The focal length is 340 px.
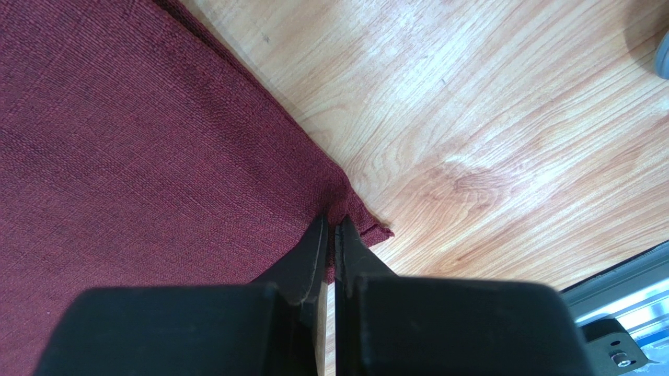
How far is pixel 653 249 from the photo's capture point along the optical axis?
0.18 metres

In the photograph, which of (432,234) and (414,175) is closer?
(414,175)

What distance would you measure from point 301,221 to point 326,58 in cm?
7.1

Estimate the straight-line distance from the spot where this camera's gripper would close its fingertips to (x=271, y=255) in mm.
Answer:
34

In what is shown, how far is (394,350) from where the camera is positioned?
0.03 m

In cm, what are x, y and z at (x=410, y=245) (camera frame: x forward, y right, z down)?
(16.6, 3.9, 2.9)

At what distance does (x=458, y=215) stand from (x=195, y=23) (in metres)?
0.13

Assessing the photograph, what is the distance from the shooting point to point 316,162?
13.2 centimetres

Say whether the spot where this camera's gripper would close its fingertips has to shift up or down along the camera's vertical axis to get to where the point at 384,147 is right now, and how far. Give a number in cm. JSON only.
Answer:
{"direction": "up", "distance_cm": 3.2}

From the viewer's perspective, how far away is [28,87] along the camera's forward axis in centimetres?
11.0

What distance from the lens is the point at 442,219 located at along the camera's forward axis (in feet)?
0.51

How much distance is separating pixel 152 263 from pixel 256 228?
0.06 metres

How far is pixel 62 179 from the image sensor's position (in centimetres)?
13.2

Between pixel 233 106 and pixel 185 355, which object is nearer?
pixel 185 355

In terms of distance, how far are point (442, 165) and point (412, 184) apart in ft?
0.05

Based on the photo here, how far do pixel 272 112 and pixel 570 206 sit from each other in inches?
5.65

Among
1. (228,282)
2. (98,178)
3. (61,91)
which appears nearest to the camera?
(61,91)

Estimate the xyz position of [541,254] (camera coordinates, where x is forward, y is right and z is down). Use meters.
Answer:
(0.177, 0.112, 0.036)

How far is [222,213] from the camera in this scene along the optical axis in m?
0.14

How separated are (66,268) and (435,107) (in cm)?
18.6

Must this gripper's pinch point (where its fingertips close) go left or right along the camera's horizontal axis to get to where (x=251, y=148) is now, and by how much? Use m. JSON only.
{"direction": "left", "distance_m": 0.029}

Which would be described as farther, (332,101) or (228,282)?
(228,282)

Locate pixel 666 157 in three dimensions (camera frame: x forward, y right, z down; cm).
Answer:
(14.4, 14.5, -1.3)

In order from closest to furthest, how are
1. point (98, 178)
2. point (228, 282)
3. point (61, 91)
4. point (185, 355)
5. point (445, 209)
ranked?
1. point (185, 355)
2. point (61, 91)
3. point (98, 178)
4. point (445, 209)
5. point (228, 282)

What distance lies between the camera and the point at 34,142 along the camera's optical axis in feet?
0.40

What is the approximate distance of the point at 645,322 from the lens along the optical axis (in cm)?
22.7

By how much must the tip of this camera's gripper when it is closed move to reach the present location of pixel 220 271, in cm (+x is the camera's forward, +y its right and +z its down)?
(1.9, -5.4, 2.5)
